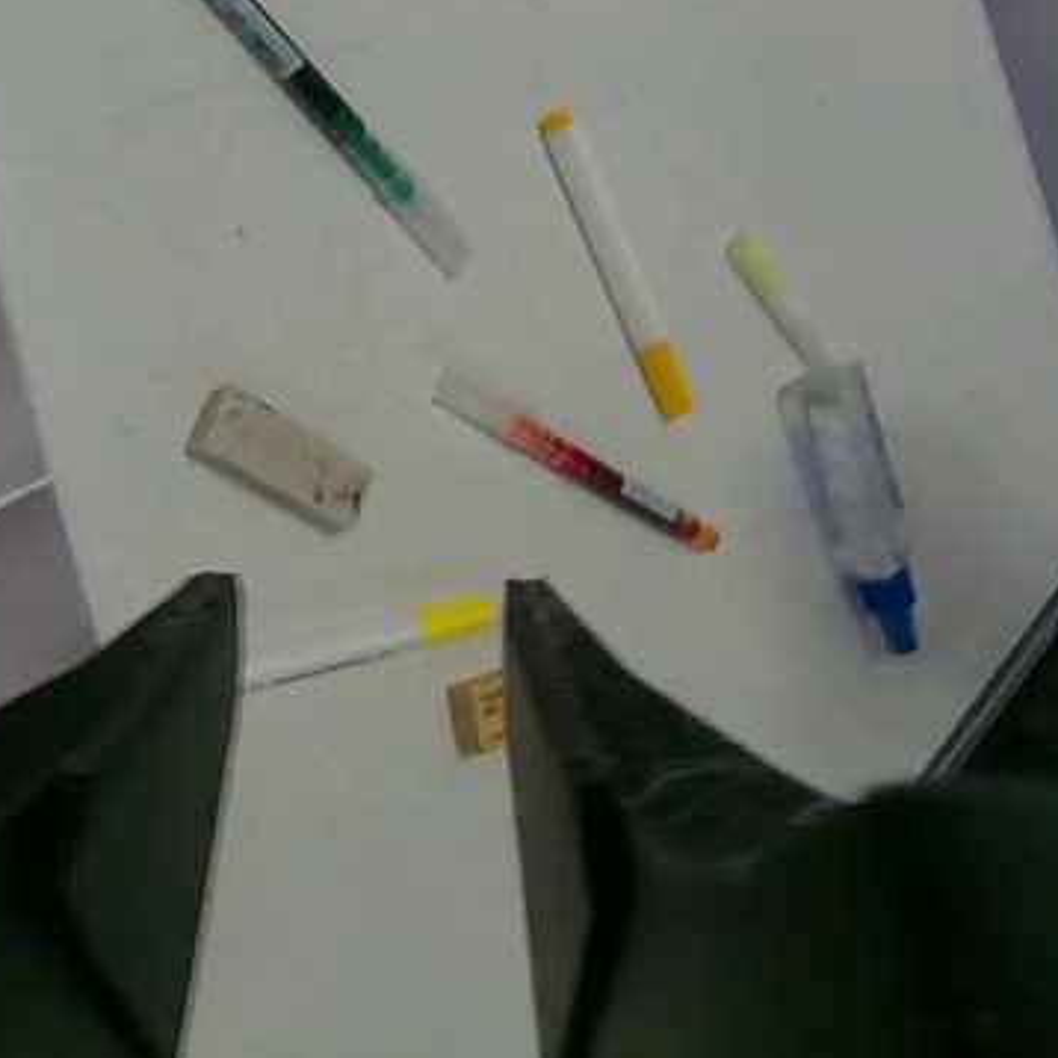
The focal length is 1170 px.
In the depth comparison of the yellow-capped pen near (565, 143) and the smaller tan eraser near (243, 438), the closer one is the smaller tan eraser.
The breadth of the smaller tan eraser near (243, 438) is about 2cm.
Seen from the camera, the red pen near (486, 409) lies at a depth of 39cm.
